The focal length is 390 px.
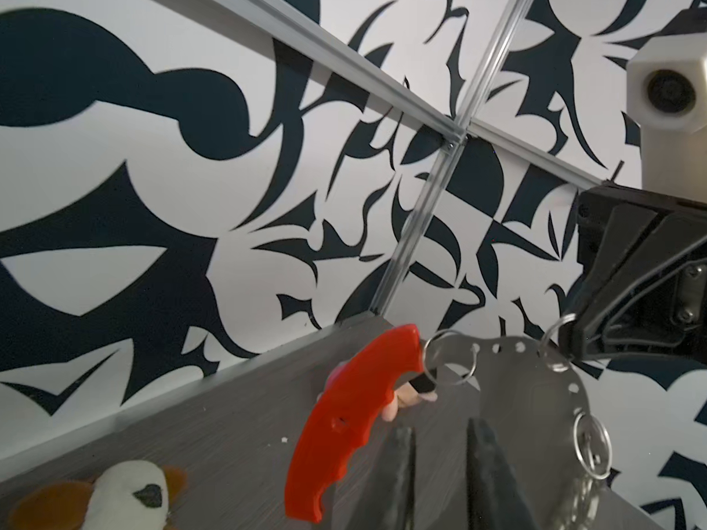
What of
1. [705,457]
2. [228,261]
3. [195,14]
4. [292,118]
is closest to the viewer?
[195,14]

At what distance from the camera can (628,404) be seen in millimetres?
686

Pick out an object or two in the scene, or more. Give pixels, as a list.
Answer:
- keyring [350,411]

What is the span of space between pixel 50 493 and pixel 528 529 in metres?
0.410

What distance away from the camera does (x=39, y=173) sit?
13.06 inches

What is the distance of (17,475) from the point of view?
0.422 m

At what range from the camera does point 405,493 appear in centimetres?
7.5

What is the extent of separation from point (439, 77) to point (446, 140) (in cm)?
15.2

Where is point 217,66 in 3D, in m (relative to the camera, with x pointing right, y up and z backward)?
(-0.122, 0.173, -0.377)

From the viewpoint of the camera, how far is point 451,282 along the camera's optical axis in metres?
0.862

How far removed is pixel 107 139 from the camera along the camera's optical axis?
0.350m

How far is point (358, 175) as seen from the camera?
2.104 feet

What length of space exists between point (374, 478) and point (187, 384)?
54.5cm

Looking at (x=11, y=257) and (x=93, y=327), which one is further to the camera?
(x=93, y=327)

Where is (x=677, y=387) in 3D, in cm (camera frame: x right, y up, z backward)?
(59.7, -21.7, -63.6)

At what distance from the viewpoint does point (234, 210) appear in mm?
486

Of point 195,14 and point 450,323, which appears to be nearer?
point 195,14

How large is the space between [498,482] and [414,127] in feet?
2.270
